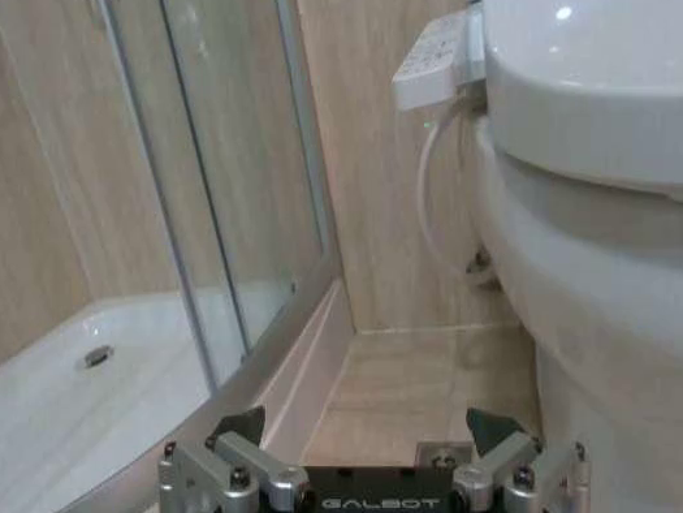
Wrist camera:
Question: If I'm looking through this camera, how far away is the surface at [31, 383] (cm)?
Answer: Depth: 104.9 cm.

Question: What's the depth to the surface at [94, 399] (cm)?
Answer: 91.4 cm, roughly.

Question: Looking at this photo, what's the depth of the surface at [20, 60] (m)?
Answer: The surface at [20, 60] sits about 1.134 m away.

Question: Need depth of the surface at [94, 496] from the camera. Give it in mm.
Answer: About 542 mm from the camera.

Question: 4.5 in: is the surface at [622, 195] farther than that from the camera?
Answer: yes

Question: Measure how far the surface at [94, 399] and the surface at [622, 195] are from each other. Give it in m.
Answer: Roughly 1.009 m.

